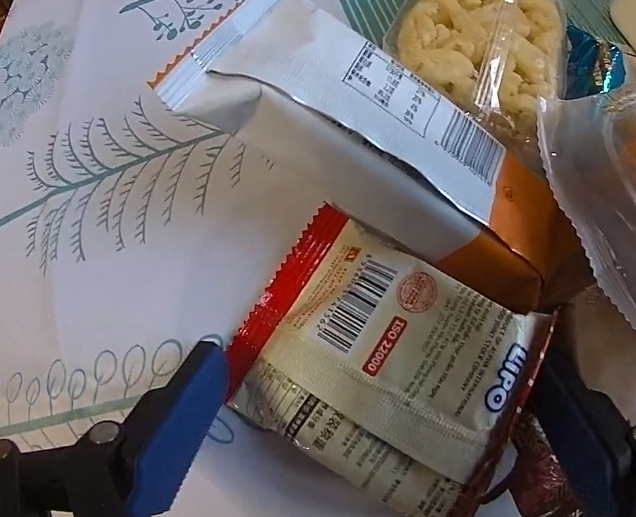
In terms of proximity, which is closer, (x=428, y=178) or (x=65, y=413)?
(x=428, y=178)

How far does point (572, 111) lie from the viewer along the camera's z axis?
0.097 metres

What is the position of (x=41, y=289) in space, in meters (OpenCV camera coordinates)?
(-0.108, 0.013, 0.136)

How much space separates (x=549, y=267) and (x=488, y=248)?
23 millimetres

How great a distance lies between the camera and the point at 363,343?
105 mm

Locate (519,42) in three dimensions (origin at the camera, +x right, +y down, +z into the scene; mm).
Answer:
(69, -76, 120)

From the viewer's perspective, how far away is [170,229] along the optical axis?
13.9cm

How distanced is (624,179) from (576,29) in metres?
0.086

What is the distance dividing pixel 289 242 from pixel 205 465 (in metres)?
0.077

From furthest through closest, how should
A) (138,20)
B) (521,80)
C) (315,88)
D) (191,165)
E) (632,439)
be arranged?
(138,20) → (191,165) → (521,80) → (315,88) → (632,439)

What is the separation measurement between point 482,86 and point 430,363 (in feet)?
0.284

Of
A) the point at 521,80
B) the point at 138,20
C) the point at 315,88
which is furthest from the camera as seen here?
the point at 138,20

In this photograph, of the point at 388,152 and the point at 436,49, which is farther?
the point at 436,49

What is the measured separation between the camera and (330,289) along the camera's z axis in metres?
0.115

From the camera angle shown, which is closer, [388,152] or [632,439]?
[632,439]

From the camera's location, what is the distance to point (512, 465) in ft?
0.321

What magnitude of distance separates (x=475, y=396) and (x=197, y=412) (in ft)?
0.223

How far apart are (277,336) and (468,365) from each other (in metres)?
0.052

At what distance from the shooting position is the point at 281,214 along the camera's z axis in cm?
13.8

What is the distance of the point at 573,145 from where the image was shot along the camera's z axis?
9.5 centimetres

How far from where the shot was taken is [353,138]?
92mm

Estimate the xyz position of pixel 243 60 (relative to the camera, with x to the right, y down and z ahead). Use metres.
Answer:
(-0.018, -0.045, 0.088)

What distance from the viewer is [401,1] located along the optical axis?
0.540ft
